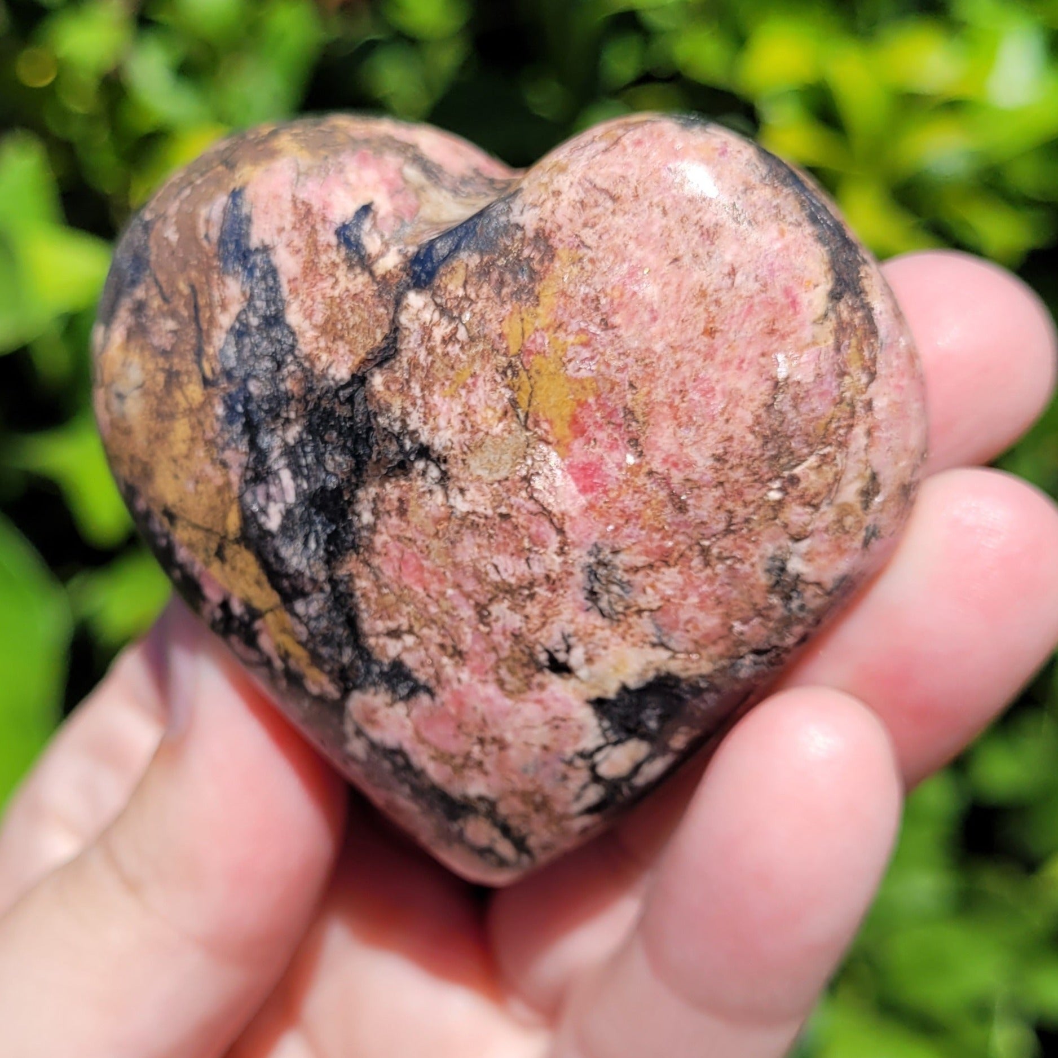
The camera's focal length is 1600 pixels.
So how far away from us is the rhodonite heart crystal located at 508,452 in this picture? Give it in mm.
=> roughly 128 mm
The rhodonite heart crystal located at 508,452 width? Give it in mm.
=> roughly 66 mm
